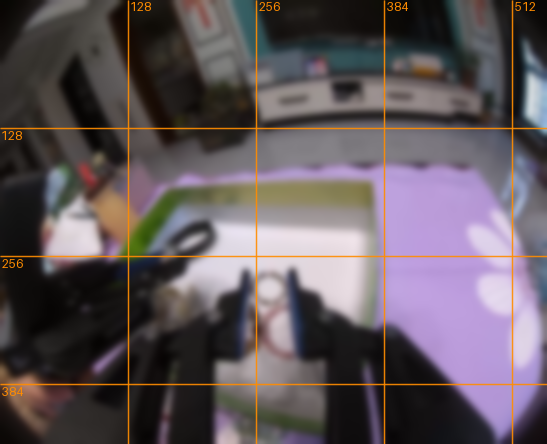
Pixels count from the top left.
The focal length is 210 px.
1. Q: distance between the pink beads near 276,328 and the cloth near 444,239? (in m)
~0.222 meters
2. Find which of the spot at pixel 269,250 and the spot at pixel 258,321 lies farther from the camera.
the spot at pixel 269,250
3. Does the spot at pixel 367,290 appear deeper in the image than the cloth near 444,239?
no
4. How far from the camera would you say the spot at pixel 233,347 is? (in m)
~0.063 meters
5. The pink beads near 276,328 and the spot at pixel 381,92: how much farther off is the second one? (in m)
~1.003 meters
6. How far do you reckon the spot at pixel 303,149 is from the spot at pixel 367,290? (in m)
~1.289 meters
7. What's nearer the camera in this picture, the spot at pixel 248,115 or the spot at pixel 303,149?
the spot at pixel 303,149
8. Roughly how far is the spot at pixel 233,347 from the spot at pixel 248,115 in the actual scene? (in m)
~1.921 meters
